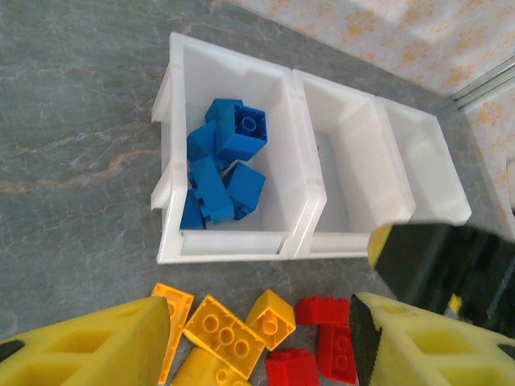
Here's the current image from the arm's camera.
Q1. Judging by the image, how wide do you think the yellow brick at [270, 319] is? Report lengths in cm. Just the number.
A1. 3.7

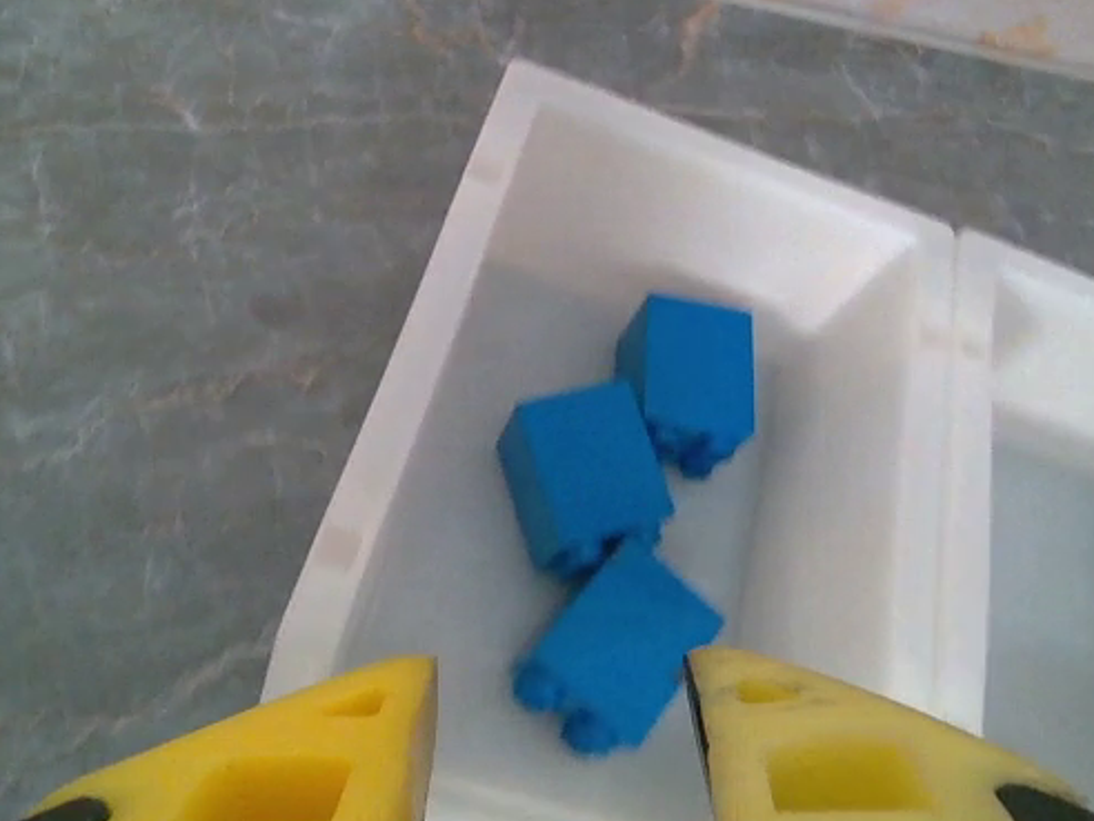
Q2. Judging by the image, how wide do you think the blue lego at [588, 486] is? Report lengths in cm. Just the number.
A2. 3.9

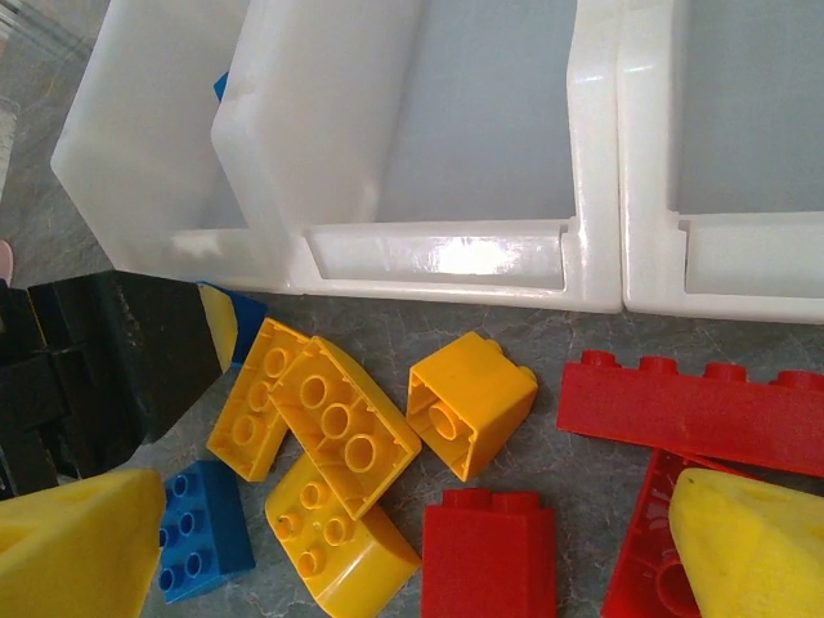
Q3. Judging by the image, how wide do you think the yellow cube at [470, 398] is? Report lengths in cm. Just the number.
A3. 4.2

